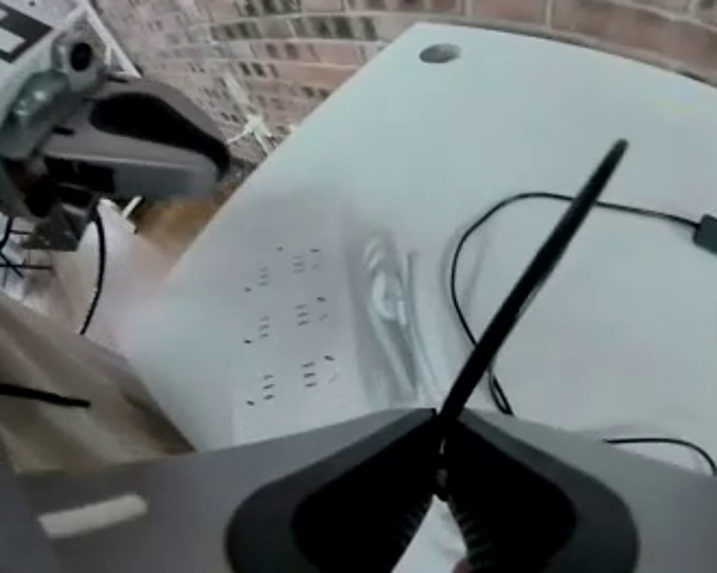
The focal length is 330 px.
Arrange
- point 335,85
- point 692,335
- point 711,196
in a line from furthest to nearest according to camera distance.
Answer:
point 335,85 → point 711,196 → point 692,335

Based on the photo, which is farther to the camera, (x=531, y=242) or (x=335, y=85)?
(x=335, y=85)

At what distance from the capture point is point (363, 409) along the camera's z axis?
219 mm

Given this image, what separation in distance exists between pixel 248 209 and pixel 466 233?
0.736 ft

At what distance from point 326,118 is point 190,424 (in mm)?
343

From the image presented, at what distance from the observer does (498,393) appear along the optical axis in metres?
0.19

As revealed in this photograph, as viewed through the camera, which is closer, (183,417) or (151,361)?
(183,417)

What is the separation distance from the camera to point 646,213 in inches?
7.61

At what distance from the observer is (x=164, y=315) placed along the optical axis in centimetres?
32.0

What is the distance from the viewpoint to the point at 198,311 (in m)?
0.31

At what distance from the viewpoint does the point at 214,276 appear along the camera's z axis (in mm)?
317

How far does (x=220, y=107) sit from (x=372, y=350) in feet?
4.36

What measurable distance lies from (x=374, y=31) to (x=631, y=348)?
2.050 feet

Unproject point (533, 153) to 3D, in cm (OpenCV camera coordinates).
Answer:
(15.7, -12.3, 25.4)

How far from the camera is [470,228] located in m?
0.24

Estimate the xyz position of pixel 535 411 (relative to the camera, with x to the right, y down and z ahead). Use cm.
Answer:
(10.6, 8.2, 17.9)

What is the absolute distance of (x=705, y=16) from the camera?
0.15 meters

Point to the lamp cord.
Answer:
(463, 324)
